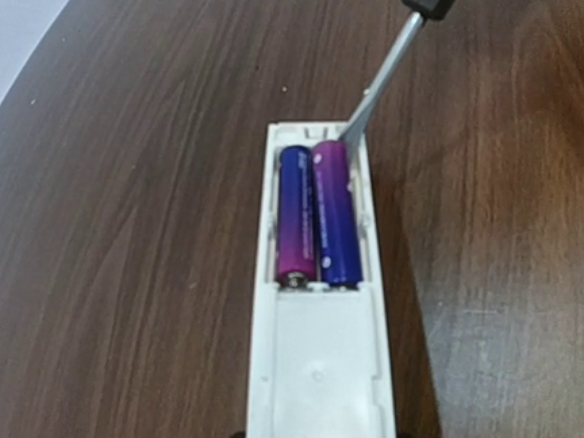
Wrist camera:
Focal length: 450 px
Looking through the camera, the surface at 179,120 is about 9.1 in away.
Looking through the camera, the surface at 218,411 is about 5.4 in away.
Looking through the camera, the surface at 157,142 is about 9.1 in away.
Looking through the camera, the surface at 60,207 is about 10.3 in away.
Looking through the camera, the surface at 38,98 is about 16.5 in away.
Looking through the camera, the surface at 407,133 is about 5.9 in away.
